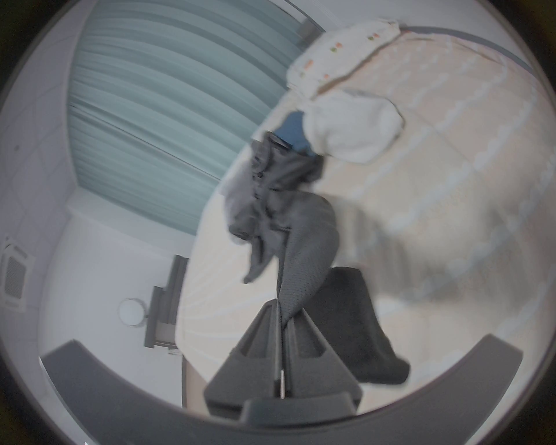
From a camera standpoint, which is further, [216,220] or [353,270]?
[216,220]

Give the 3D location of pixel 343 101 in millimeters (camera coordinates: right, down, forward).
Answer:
(100, -183, 176)

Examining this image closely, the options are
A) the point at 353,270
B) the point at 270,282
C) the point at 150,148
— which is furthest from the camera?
the point at 150,148

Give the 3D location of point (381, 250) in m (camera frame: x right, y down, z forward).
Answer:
(0.118, 0.031, 0.148)

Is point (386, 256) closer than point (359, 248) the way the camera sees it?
Yes

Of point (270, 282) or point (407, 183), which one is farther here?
point (270, 282)

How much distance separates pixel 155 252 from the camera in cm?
231.5

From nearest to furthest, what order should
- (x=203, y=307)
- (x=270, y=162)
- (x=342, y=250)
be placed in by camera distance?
(x=342, y=250), (x=270, y=162), (x=203, y=307)

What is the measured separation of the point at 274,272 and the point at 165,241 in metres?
2.91

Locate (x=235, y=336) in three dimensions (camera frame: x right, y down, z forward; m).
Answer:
(-0.104, 0.279, 0.308)

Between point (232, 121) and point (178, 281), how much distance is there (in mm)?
2561

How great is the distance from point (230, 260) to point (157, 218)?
2657 mm

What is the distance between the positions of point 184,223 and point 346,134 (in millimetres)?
2812

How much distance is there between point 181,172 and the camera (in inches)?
61.51

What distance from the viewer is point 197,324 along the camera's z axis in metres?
0.55

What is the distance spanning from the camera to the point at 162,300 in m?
1.88

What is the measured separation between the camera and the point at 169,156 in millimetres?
1366

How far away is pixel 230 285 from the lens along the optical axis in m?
0.42

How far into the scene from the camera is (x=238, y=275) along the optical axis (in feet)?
1.31

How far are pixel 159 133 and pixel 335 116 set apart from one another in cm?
178.4

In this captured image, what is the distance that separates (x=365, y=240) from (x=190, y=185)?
2042 millimetres

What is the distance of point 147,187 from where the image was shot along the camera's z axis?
167.3cm

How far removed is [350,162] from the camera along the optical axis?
23.0 centimetres
